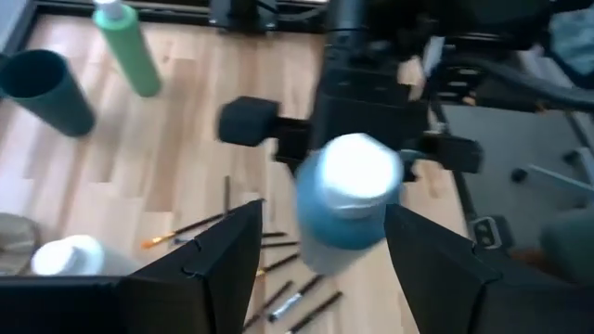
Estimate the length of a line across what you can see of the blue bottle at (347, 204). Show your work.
Real span ≈ 3.5 cm
Opposite edges: (296, 204), (387, 204)
Apparent span = 387 − 296 = 91 px
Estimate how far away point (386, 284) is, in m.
0.420
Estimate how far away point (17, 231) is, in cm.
37.0
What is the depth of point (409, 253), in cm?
8.7
